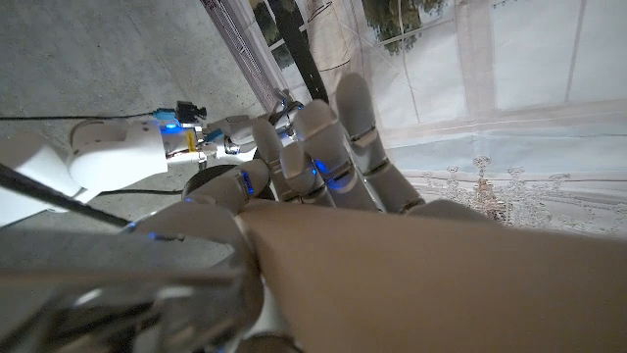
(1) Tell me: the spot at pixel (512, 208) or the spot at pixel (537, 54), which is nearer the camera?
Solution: spot at pixel (537, 54)
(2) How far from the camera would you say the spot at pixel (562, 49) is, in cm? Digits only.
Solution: 27.1
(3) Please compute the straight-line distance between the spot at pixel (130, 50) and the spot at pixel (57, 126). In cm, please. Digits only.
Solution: 28.6
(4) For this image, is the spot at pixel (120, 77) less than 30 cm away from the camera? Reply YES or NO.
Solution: NO
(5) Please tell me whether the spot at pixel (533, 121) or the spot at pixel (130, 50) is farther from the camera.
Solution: spot at pixel (130, 50)
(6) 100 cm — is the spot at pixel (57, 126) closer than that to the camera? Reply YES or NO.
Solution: YES
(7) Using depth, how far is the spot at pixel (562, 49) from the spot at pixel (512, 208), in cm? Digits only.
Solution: 31.2
